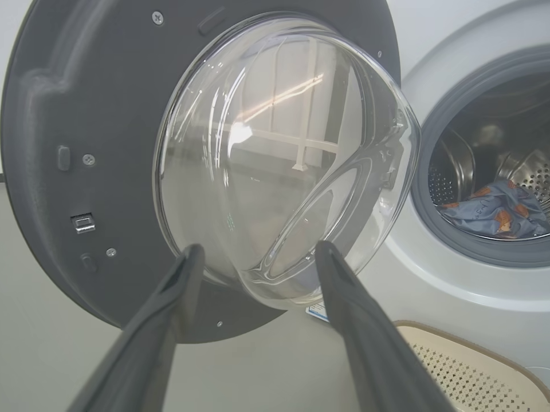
depth from camera for point x=42, y=232
Somewhere near 7 inches.
From this vantage point, how far off is point x=503, y=241?
Roughly 20 inches.
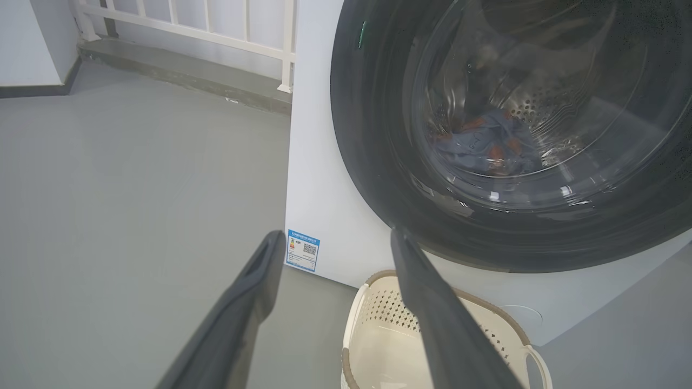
depth from camera for the clothes @ x=483, y=143
Somewhere near 17 inches.
From this vantage point, how far off is the door @ x=372, y=162?
Roughly 13 inches.
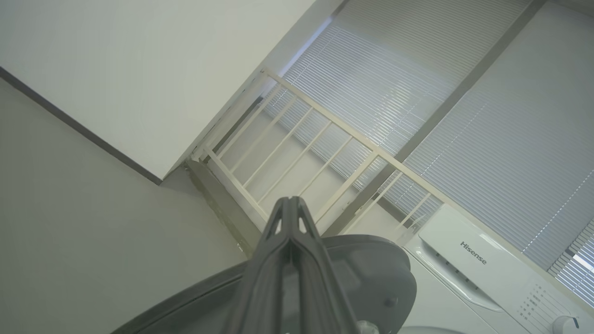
depth from camera for point x=478, y=273
Somewhere near 15 inches.
From this vantage point, how far off is point x=533, y=289?
Roughly 14 inches.
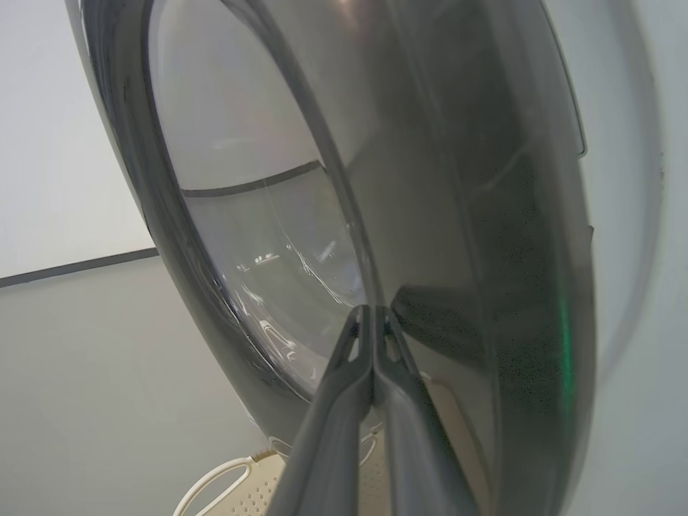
depth from camera for point x=663, y=58
Somewhere near 3 inches.
From this vantage point, how far off is point x=637, y=20?
Roughly 3 inches.
